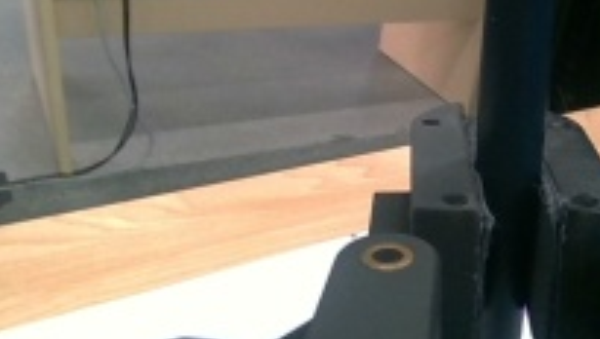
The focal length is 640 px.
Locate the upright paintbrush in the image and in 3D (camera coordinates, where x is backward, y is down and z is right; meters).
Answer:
(516, 97), at (-0.079, -0.009, 0.028)

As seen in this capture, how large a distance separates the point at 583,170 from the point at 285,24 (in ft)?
5.19

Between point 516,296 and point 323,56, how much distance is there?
226.9cm

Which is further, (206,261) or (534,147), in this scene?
(206,261)

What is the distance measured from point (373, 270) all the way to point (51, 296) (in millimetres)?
294

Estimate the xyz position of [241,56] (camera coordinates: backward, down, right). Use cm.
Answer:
(-227.0, -39.0, -19.0)

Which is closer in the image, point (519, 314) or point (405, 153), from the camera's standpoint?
point (519, 314)

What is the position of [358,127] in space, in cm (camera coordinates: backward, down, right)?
(-189.3, -12.6, 17.9)

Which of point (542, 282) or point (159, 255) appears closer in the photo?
point (542, 282)

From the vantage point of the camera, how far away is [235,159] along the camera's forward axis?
171.9 centimetres

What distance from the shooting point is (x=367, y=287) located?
7.0 centimetres

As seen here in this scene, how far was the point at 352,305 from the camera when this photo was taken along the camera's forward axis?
0.221ft

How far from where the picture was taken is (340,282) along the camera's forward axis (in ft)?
0.23

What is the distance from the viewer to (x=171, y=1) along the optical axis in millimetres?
1486

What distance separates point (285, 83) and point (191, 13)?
635 mm

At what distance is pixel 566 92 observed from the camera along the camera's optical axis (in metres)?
1.47

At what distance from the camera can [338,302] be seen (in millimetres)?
68

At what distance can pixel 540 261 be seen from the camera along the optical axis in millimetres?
84
